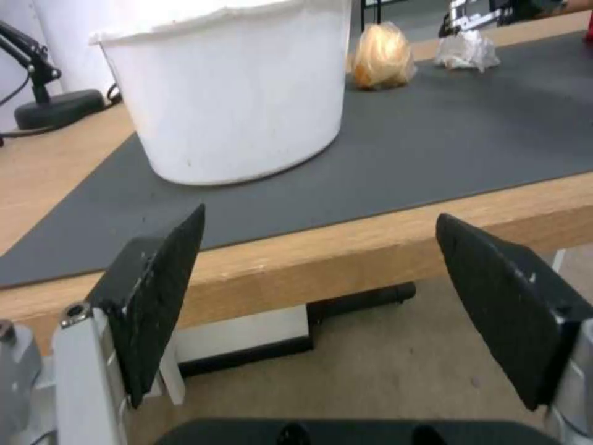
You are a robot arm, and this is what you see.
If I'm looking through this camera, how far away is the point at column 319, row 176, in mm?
~227 mm
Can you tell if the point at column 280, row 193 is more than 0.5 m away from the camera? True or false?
false
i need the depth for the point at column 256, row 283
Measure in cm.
~17 cm
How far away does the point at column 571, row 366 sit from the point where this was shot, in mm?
~68 mm
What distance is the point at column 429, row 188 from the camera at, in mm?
~195 mm
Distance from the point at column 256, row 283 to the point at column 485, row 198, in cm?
~14 cm
